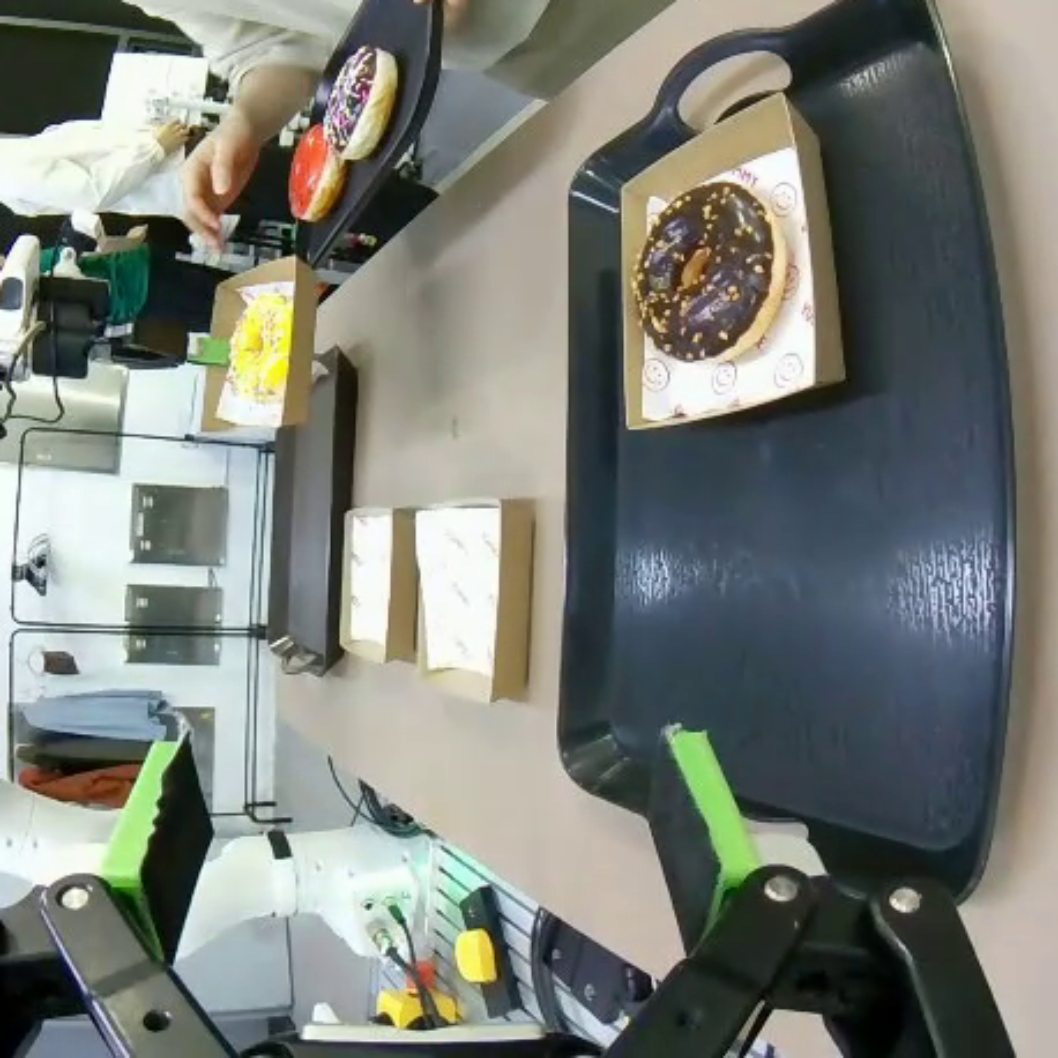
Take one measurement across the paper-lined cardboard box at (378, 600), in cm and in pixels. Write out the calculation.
Physical span: about 14.7 cm
Opposite edges: (378, 509), (378, 661)
Span in the image = 661 - 509 = 152 px
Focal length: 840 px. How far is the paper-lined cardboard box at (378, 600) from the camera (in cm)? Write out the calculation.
Distance = focal length * physical span / span in the image = 840 * 14.7 / 152 = 81.2 cm
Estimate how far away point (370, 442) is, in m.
0.898
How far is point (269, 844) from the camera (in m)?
1.037
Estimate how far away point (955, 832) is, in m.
0.264
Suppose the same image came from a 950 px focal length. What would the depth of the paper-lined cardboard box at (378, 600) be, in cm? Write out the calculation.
Distance = focal length * physical span / span in the image = 950 * 14.7 / 152 = 91.9 cm
